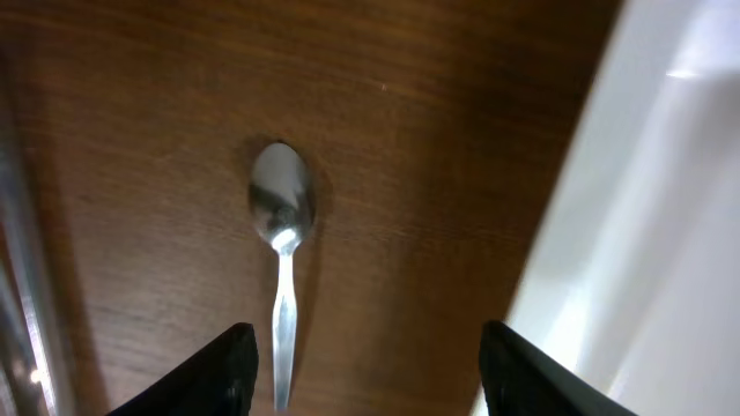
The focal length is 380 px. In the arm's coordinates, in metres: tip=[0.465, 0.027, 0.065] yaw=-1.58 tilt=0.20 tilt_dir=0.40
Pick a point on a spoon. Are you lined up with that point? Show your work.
Spoon: pixel (281, 190)
Where the gripper would land: (383, 240)
Error right in the picture ≈ -0.044 m
Error up in the picture ≈ 0.022 m
Picture right, in the arm's axes = (cos(yaw), sin(yaw)) = (cos(-1.58), sin(-1.58)) = (-0.009, -1.000)
Picture up, in the arm's axes = (-sin(yaw), cos(yaw)) = (1.000, -0.009)
Move = error right × picture right + error up × picture up = -0.044 × (-0.009, -1.000) + 0.022 × (1.000, -0.009) = (0.022, 0.044) m
Target = tip + move = (0.465, 0.027) + (0.022, 0.044) = (0.487, 0.071) m
Distance to move = √(0.022² + 0.044²) = 0.049 m
Lined up (within 0.02 m)? 0.049 ≥ 0.02, so no
